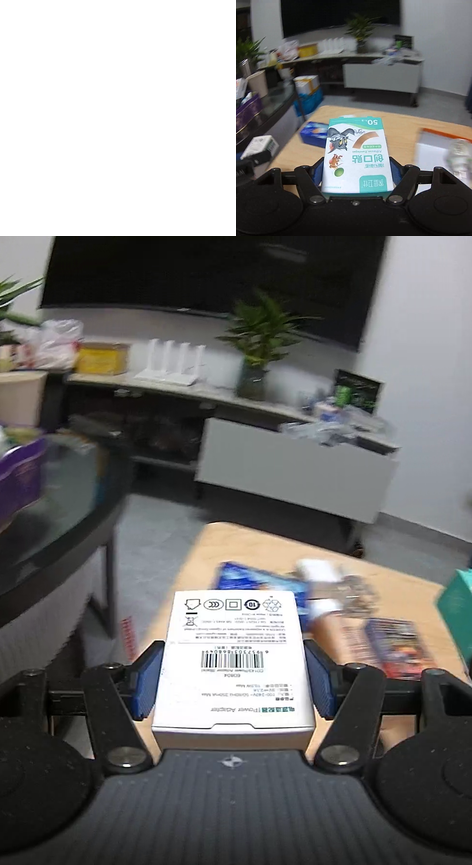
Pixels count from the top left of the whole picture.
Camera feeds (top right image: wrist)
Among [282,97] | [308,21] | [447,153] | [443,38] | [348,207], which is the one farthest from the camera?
[308,21]

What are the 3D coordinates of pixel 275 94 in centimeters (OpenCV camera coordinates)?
(-32.8, -10.3, 49.2)

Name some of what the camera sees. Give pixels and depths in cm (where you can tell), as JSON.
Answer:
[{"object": "orange-edged white sheet", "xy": [446, 145], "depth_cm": 27.5}, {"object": "blue box", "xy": [314, 134], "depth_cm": 31.8}, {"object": "blurred clear bottle", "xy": [462, 156]}]

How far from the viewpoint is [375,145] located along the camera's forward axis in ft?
0.429

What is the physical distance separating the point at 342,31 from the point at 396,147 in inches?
53.70

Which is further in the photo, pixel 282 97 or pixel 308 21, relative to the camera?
pixel 308 21

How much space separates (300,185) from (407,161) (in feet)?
0.861

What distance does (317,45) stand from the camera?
1353 millimetres

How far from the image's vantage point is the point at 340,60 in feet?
3.746

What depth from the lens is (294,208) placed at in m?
0.044

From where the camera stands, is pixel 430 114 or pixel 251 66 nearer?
pixel 251 66

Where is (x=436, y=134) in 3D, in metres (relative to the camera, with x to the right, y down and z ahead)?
(0.194, 0.035, 0.277)

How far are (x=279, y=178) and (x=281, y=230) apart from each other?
0.142 ft

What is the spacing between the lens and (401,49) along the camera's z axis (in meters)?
1.116

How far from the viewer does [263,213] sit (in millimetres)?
36

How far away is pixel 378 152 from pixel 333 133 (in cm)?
5.1

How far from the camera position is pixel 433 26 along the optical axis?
3.092 feet

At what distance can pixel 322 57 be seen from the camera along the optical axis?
1144 millimetres
